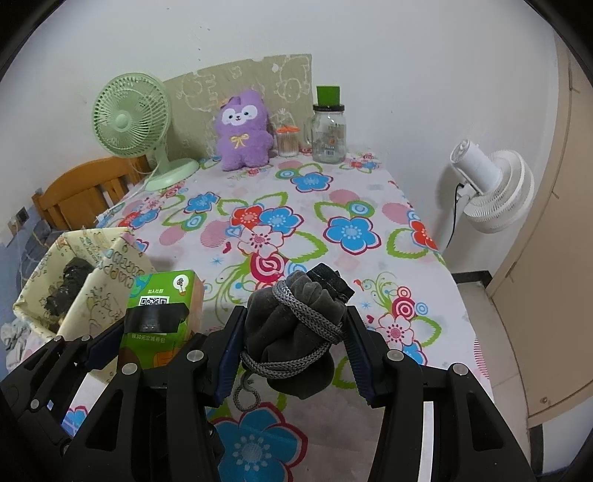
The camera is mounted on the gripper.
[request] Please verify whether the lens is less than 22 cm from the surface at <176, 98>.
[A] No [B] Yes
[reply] [A] No
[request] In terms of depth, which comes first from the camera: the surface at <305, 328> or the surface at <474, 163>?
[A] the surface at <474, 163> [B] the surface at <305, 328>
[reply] [B] the surface at <305, 328>
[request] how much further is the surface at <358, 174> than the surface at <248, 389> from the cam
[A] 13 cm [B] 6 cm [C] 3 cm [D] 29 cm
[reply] [D] 29 cm
